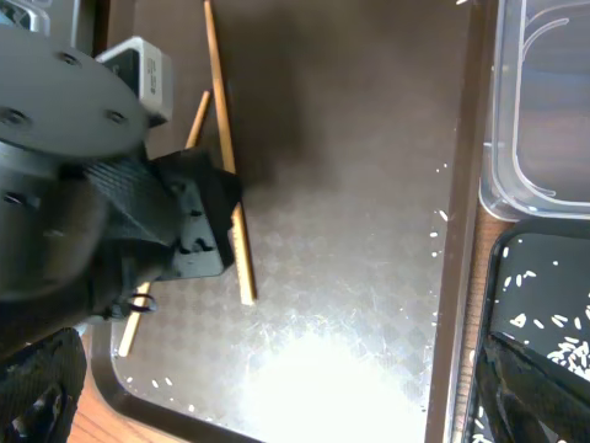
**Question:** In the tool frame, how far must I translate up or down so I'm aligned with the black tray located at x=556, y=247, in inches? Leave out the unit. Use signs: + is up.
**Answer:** -1.5

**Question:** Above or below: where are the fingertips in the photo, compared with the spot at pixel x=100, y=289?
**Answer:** below

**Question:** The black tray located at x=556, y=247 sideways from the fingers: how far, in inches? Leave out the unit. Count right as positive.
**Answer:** 6.3

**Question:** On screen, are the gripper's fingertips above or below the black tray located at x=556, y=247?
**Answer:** below

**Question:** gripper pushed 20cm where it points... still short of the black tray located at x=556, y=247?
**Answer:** no

